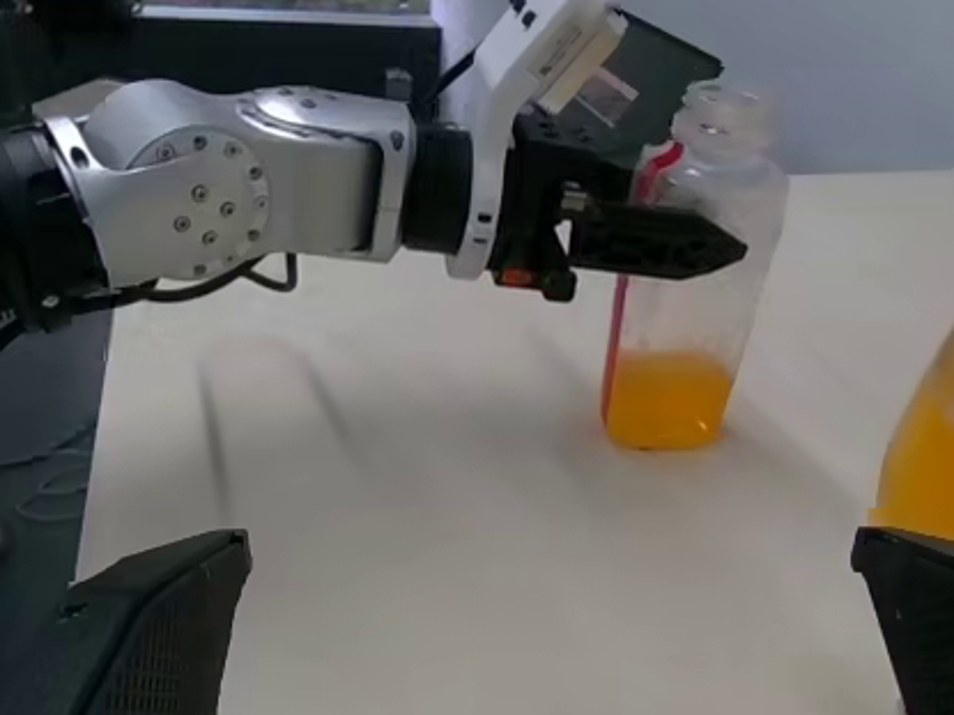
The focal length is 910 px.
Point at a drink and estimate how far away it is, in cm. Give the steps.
Location: (670, 396)
Edge pixels: (608, 400), (727, 400)
Apparent span = 727 - 608 = 119 px
Real span: about 5.5 cm
Depth = focal length * real span / apparent span = 910 * 5.5 / 119 = 42.1 cm
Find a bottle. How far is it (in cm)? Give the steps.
Location: (681, 332)
Edge pixels: (666, 449), (728, 91)
Apparent span = sqrt((728 - 666)^2 + (449 - 91)^2) = 363 px
Real span: about 15.4 cm
Depth = focal length * real span / apparent span = 910 * 15.4 / 363 = 38.6 cm
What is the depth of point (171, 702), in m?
0.08
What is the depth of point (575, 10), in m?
0.32
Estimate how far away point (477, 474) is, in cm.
40.0
